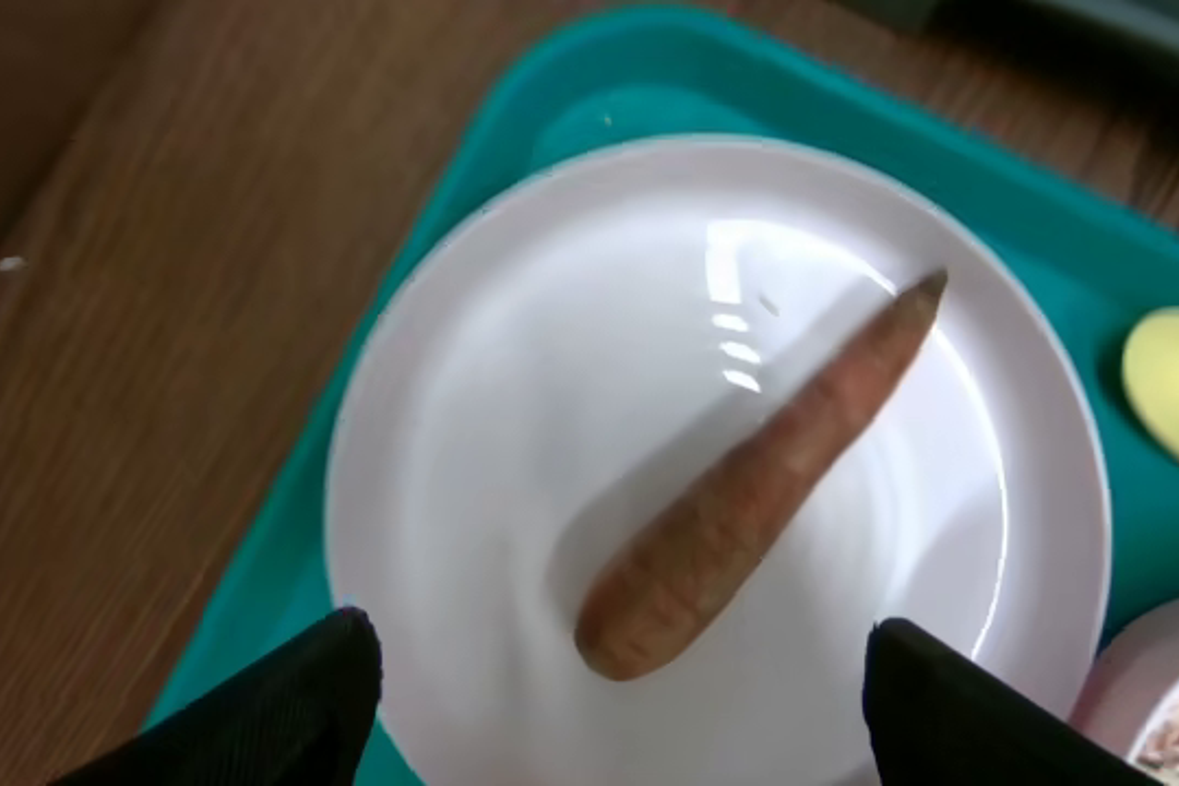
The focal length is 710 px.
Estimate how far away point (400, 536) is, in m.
0.194
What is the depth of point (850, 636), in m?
0.180
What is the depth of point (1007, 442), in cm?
16.9
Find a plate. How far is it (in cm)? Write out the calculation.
Position in the image: (625, 308)
Edges: (330, 461), (1101, 461)
Size in pixels = 1101 − 330 = 771 px
Actual size ≈ 18.7 cm
Depth = focal length × actual size / size in pixels = 710 × 18.7 / 771 = 17.2 cm
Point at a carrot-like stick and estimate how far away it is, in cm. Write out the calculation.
Position in the image: (682, 566)
Edges: (588, 664), (935, 317)
Size in pixels = √((935 − 588)² + (664 − 317)²) = 491 px
Actual size ≈ 11.6 cm
Depth = focal length × actual size / size in pixels = 710 × 11.6 / 491 = 16.8 cm
